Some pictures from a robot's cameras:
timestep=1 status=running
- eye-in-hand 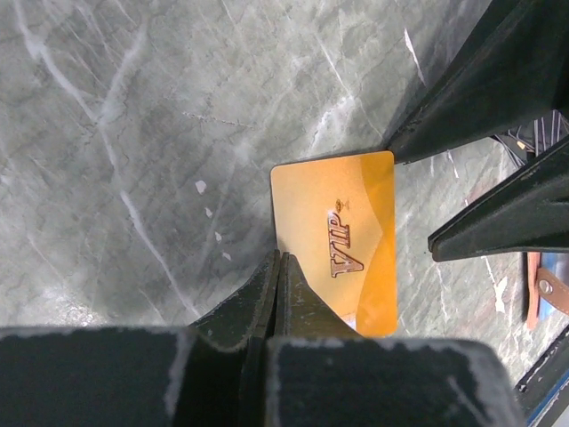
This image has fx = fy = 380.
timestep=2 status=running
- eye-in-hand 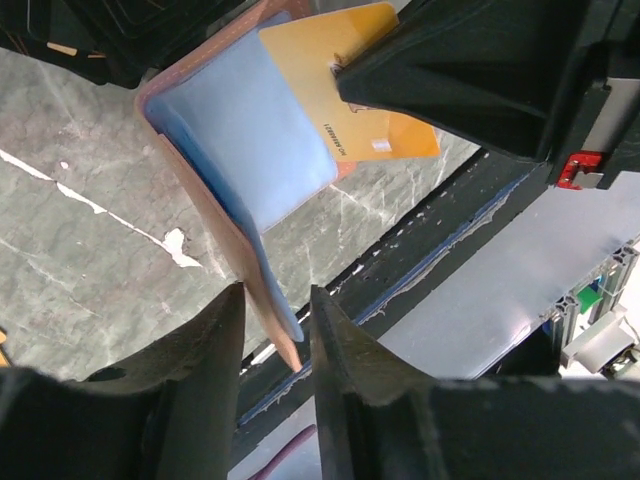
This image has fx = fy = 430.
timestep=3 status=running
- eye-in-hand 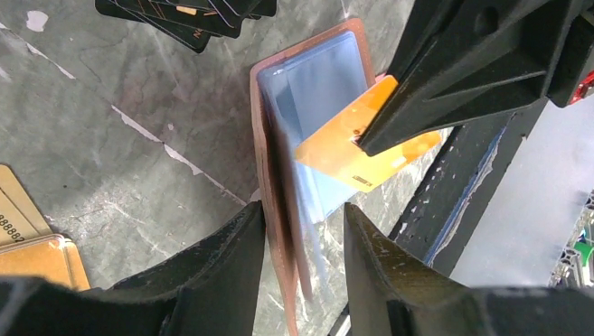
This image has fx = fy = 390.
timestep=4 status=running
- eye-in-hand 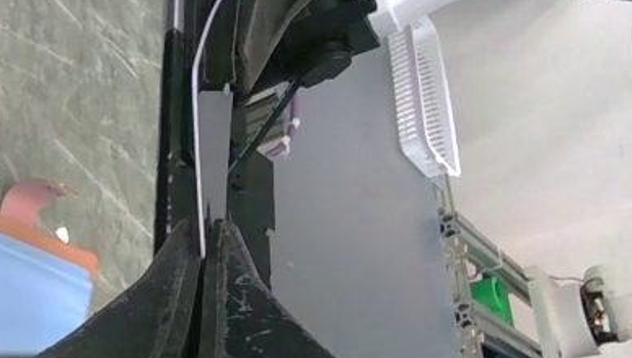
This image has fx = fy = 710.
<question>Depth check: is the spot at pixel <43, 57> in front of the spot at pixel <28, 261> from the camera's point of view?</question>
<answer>No</answer>
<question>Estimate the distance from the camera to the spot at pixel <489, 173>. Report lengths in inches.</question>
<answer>Approx. 78.6 inches</answer>
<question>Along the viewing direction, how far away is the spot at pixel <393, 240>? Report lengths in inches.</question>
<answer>Approx. 31.3 inches</answer>
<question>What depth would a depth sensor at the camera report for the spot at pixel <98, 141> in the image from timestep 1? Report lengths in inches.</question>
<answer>Approx. 4.5 inches</answer>
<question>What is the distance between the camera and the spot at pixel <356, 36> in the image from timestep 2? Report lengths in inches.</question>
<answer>Approx. 6.0 inches</answer>
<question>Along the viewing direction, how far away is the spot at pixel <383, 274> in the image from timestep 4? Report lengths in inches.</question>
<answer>Approx. 29.3 inches</answer>
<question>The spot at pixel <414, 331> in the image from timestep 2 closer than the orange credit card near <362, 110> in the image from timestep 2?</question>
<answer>No</answer>
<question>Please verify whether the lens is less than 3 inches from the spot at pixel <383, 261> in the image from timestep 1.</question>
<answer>No</answer>
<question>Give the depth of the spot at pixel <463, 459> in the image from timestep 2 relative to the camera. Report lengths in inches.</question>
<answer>Approx. 1.2 inches</answer>
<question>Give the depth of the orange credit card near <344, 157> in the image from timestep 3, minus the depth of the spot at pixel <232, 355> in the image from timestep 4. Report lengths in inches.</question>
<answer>4.2 inches</answer>
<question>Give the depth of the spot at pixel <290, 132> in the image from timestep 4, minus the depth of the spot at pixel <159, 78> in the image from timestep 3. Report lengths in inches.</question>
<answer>19.1 inches</answer>
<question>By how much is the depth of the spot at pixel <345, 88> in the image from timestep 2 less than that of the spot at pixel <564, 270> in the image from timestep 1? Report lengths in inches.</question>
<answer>2.8 inches</answer>
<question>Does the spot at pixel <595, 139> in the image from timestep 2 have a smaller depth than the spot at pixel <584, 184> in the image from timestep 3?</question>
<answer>Yes</answer>
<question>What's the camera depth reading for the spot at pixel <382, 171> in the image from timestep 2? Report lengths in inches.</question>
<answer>Approx. 10.5 inches</answer>
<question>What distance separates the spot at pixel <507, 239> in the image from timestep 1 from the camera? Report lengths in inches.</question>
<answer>Approx. 4.9 inches</answer>
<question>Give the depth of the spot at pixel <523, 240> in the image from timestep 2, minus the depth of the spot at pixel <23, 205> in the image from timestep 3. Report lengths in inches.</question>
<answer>12.1 inches</answer>
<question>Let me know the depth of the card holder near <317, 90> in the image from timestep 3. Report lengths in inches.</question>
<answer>Approx. 8.5 inches</answer>
